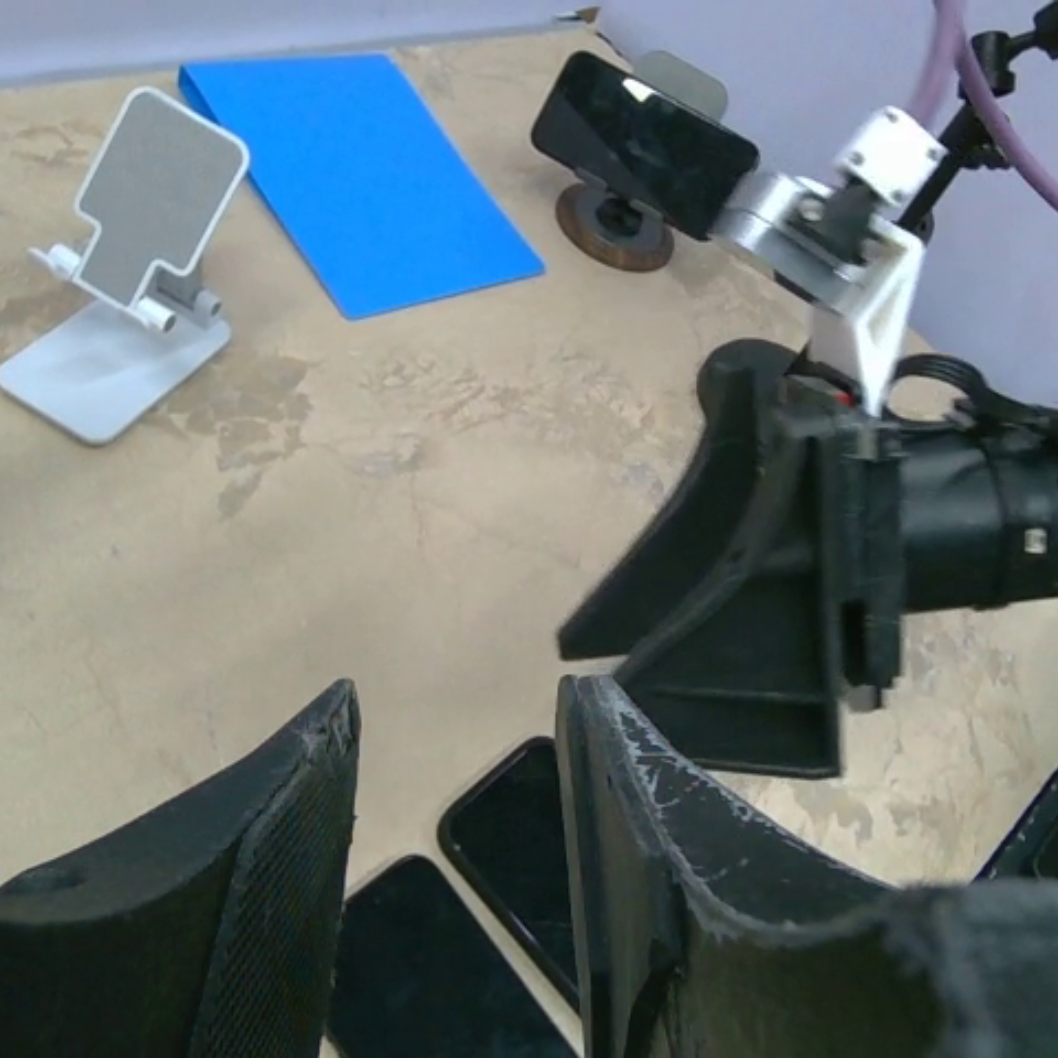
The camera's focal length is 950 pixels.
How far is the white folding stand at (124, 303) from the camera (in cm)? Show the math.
Actual size ≈ 16.0 cm
Opposite edges: (52, 420), (231, 134)
Size in the image = √((231 - 52)² + (420 - 134)²) = 337 px
Distance = focal length × actual size / size in the image = 950 × 16.0 / 337 = 45.1 cm
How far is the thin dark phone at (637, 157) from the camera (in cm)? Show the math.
Actual size ≈ 6.5 cm
Opposite edges: (617, 193), (669, 101)
Size in the image = √((669 - 617)² + (193 - 101)²) = 106 px
Distance = focal length × actual size / size in the image = 950 × 6.5 / 106 = 58.3 cm
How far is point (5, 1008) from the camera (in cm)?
4.7
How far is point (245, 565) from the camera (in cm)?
44.9
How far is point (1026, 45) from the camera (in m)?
0.441
